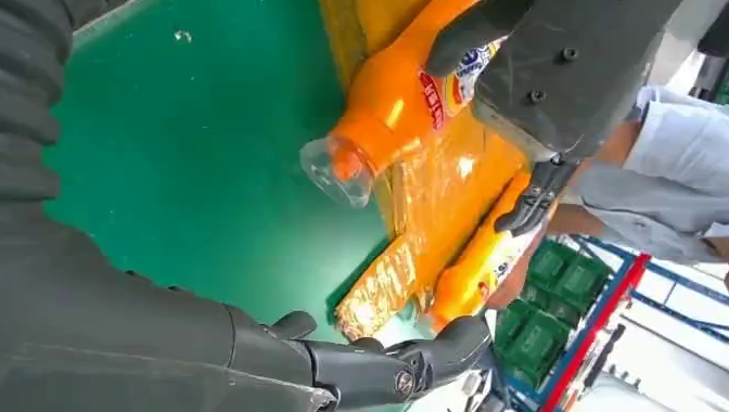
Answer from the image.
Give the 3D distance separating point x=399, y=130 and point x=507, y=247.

13.6 in

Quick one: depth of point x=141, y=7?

9.1 in

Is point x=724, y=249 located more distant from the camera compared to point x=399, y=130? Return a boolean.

true

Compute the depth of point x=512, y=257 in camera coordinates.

24.6 in

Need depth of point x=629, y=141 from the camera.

29.5 in

